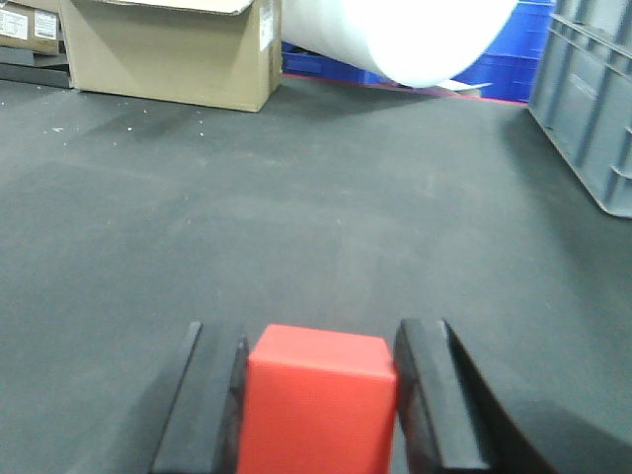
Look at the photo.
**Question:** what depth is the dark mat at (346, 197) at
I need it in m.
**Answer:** 0.78 metres

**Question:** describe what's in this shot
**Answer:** A gripper's two dark fingers are around a red block over a dark surface, with a cardboard box, a white roll and plastic crates at the back.

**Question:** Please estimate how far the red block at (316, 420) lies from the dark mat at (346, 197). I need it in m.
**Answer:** 0.69 metres

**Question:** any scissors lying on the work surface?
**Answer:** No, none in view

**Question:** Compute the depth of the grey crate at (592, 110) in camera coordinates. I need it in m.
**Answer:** 0.85 metres

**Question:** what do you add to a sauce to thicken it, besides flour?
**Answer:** Cornstarch mixed with cold water

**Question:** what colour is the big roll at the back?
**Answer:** White

